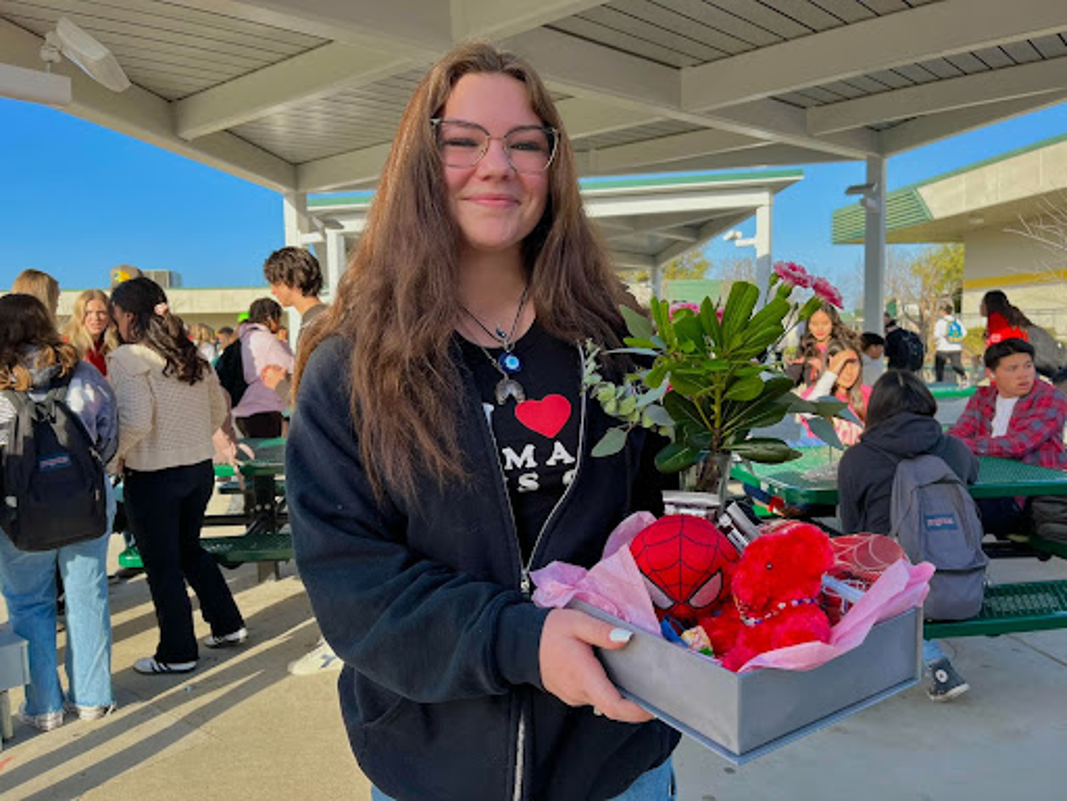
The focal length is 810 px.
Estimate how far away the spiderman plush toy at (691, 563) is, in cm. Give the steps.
Edges: (682, 513), (682, 626)
True span: about 14.3 cm
Span in pixels = 626 - 513 = 113 px
Depth = focal length * true span / span in pixels = 810 * 14.3 / 113 = 102.5 cm
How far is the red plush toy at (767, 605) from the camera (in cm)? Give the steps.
Edges: (817, 527), (726, 668)
True span: about 20.1 cm
Span in pixels = sqrt((817 - 726)^2 + (668 - 527)^2) = 168 px
Depth = focal length * true span / span in pixels = 810 * 20.1 / 168 = 96.9 cm
